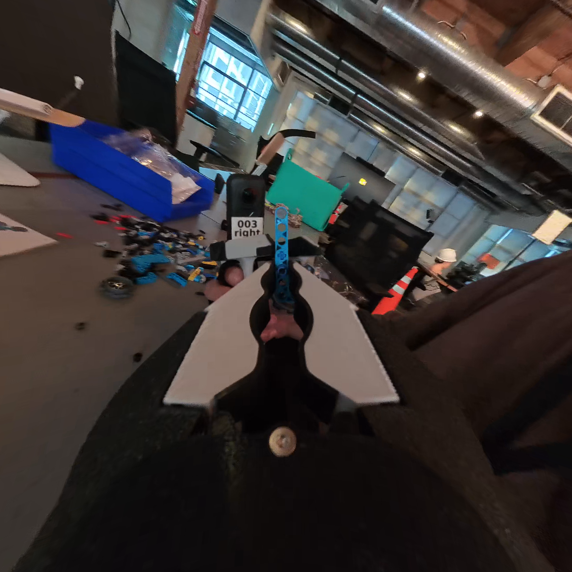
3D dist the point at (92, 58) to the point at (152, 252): 14 in.
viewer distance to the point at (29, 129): 82 in.
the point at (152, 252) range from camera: 17 in.
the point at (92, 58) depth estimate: 16 in.
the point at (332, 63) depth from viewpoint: 179 in.
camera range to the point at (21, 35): 13 in.
